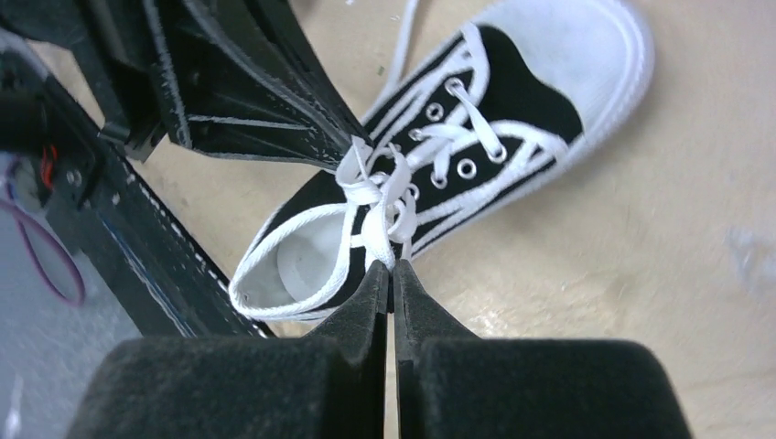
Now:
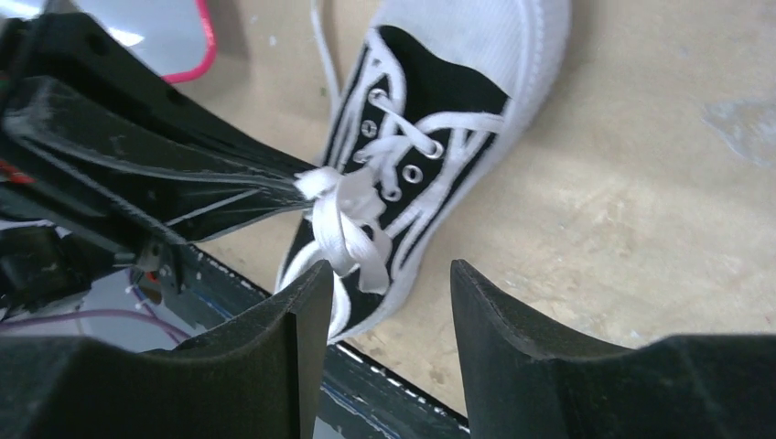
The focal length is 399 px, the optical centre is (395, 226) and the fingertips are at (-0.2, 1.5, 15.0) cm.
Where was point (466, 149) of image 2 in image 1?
[527, 164]
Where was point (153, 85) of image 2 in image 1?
out of view
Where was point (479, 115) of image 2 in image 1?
[553, 137]
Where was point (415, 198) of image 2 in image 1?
[461, 193]
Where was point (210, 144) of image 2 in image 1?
[288, 55]
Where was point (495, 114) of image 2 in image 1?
[565, 143]
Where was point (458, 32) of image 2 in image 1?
[561, 57]
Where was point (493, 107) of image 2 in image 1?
[567, 135]
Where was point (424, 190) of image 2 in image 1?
[472, 188]
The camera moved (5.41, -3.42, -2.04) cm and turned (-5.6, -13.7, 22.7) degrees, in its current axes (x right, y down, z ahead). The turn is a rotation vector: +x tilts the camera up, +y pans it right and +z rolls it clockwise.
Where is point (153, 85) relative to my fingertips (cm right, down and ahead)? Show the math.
In image 1: out of view, so can't triangulate
Estimated depth ≈ 16.2 cm
Right of the camera ≈ -10.0 cm
Down from the camera ≈ -5.8 cm
From the fingertips = (right, down, depth) − fingertips = (-10.0, -5.8, 16.2) − (-0.2, 1.5, 15.0) = (-9.8, -7.3, 1.2) cm
Between the fingers? no
